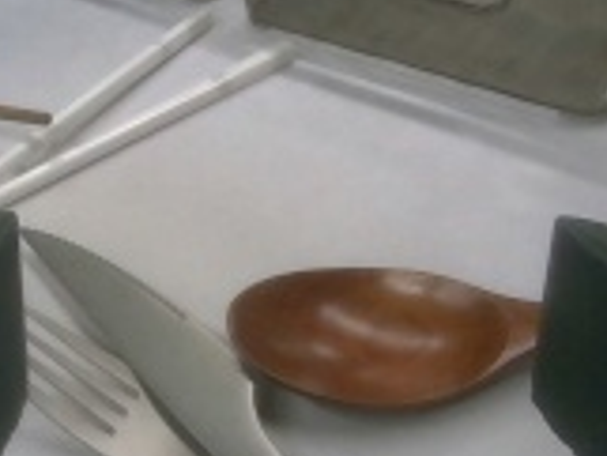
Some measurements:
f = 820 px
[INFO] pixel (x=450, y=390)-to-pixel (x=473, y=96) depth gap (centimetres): 10
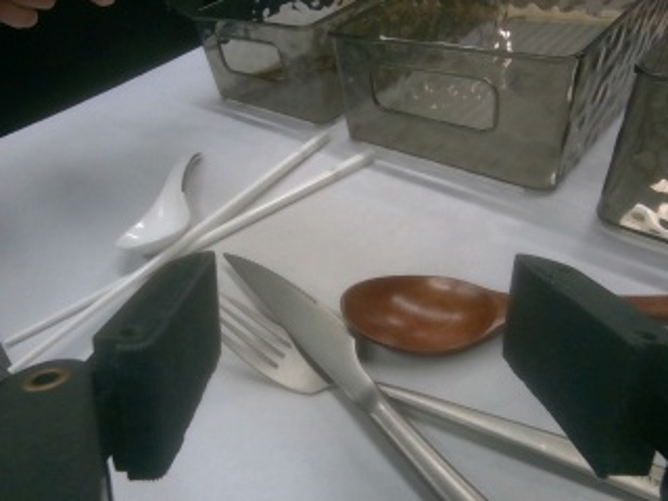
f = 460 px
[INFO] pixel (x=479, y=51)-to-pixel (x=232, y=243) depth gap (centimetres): 5
